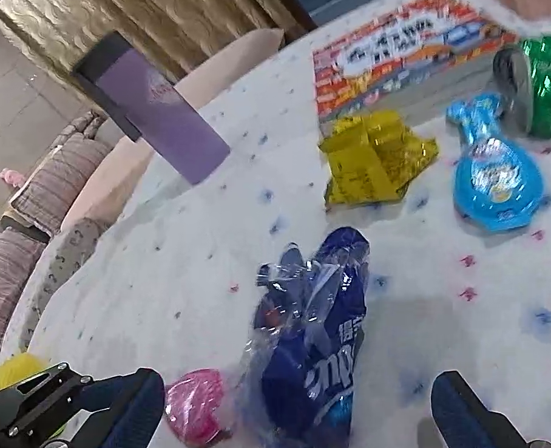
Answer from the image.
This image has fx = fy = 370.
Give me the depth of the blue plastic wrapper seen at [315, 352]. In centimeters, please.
11.9
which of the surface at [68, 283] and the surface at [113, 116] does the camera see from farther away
surface at [68, 283]
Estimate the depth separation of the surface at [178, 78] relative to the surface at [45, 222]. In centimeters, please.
33.7
